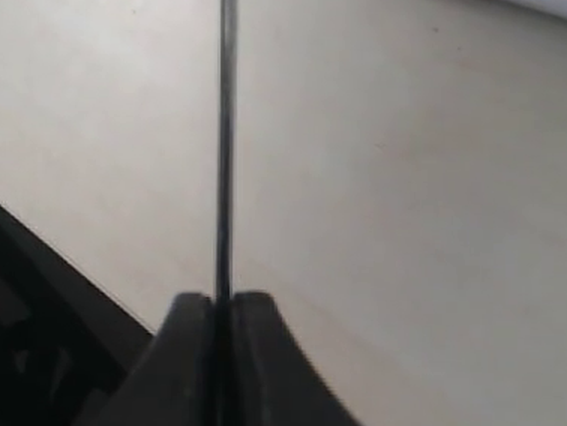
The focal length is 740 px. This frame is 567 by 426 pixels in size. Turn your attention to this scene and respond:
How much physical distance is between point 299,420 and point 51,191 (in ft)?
0.728

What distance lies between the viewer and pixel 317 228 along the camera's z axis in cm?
23.7

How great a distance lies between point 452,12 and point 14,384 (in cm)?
26.6

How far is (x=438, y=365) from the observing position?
0.720 ft

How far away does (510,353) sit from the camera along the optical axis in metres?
0.212

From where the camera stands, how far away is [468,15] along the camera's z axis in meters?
0.221

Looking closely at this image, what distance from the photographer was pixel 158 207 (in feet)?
0.857

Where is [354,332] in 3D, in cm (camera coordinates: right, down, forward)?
(2.1, 3.6, 23.0)

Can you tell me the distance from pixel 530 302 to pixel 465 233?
25 mm

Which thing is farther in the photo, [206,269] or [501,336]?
[206,269]

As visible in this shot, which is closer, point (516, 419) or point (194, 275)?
point (516, 419)

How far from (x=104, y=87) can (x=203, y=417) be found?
0.698 feet

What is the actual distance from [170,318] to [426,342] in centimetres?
13.0

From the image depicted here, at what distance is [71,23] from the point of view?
11.17 inches

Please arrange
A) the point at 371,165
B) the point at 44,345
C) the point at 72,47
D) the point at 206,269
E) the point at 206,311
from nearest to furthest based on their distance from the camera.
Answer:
the point at 206,311, the point at 371,165, the point at 206,269, the point at 72,47, the point at 44,345

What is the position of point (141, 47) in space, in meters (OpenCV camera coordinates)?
(-0.053, -0.062, 0.269)

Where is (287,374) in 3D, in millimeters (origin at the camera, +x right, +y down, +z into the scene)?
(0, 19, 92)

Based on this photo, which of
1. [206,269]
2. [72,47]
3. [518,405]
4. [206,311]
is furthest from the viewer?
[72,47]

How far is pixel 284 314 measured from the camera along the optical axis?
0.785 feet

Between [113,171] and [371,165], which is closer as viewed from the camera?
[371,165]

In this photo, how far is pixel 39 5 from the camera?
11.47 inches

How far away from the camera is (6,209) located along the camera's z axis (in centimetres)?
29.2
